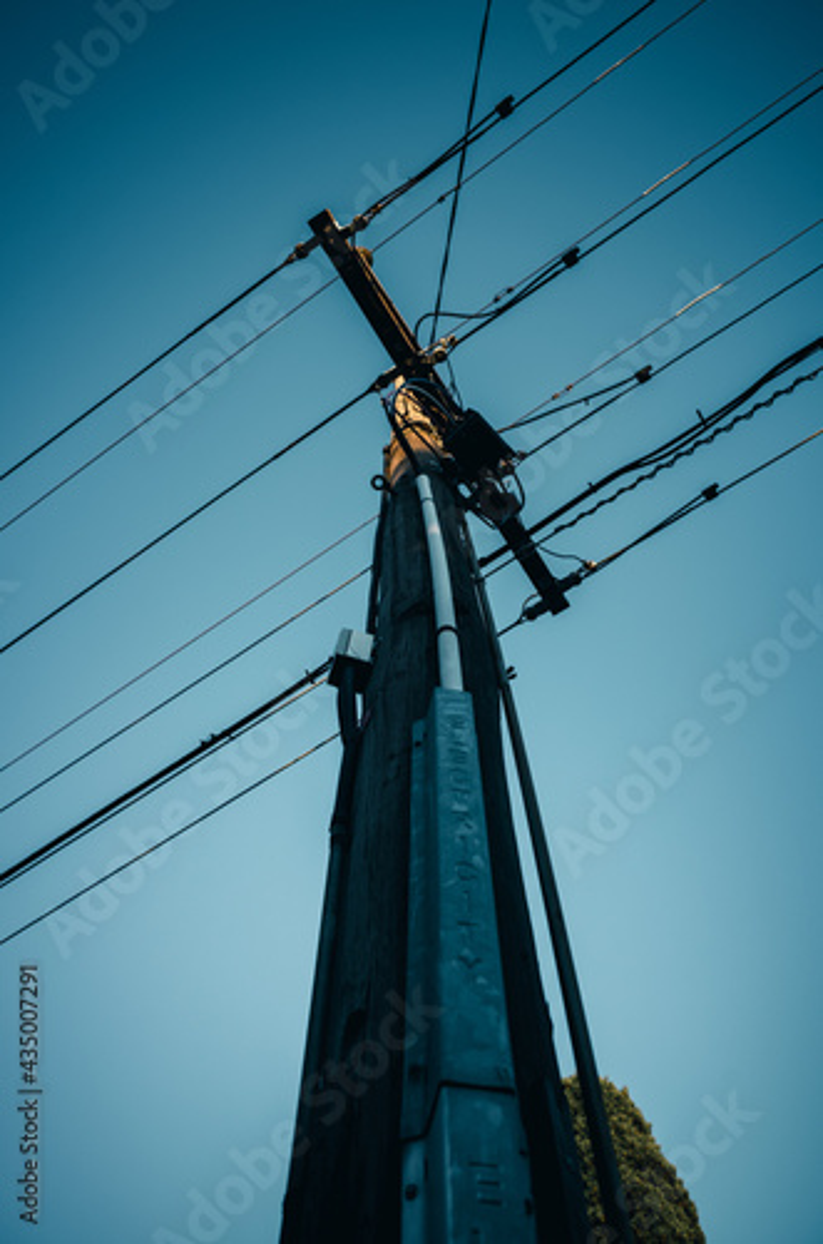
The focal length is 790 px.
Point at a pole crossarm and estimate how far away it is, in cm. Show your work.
Pixel: (438, 409)
Edges: (324, 210), (563, 608)
Size in pixels = √((563 - 324)² + (608 - 210)²) = 464 px
Physical size ≈ 225.0 cm
Depth = focal length · physical size / size in pixels = 790 · 225.0 / 464 = 383.1 cm
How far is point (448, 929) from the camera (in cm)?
141.5
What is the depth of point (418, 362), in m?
4.039
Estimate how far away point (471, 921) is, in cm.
142.9
